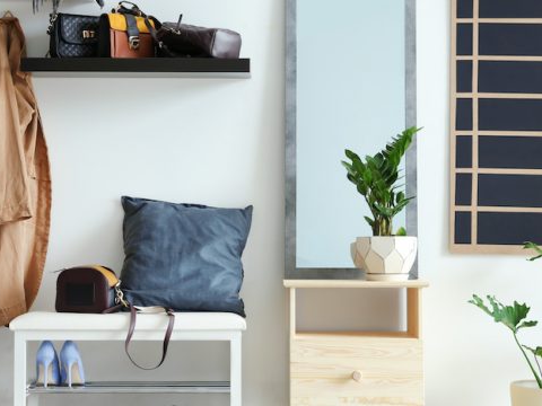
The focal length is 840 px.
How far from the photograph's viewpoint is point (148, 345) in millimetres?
3141

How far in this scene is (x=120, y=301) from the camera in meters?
2.86

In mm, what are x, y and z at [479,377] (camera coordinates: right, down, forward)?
(786, 660, 3238)

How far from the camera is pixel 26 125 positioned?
304cm

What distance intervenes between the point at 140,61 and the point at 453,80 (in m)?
1.19

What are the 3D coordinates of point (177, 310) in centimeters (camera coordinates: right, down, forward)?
(-33, 38, 294)

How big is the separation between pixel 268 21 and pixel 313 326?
1.17m

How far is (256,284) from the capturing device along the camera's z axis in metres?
3.20

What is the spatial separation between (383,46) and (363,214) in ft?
2.11

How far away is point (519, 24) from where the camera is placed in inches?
128

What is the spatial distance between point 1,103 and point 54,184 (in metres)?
0.38

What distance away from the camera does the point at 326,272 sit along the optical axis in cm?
317

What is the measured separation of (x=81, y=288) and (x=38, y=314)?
0.56 ft

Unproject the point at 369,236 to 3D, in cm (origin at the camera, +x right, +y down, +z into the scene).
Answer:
(36, 12, 313)

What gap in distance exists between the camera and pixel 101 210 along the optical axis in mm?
3184

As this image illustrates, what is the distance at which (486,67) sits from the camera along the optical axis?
3257mm

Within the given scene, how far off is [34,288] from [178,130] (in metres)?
0.80

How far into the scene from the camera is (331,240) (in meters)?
3.18
